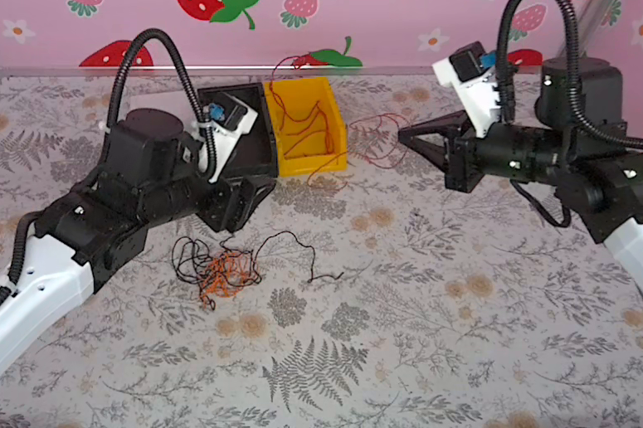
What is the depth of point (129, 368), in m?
0.87
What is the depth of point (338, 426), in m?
0.82
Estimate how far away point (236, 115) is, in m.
0.64
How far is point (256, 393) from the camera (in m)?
0.84
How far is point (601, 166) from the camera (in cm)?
52.0
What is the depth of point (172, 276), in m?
0.95
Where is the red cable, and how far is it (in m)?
(297, 120), 1.144 m
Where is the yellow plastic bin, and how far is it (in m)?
(309, 132), 1.102 m
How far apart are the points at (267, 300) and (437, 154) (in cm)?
38.2
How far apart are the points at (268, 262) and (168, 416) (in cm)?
26.9
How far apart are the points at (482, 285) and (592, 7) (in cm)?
58.0
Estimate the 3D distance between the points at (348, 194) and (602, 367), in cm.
44.3
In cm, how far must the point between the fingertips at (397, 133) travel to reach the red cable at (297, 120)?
43.8
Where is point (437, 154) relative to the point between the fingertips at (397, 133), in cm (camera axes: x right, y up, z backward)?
3.8, -2.3, 2.8
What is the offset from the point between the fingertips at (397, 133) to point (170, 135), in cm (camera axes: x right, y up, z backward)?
-25.2, -0.1, 13.8
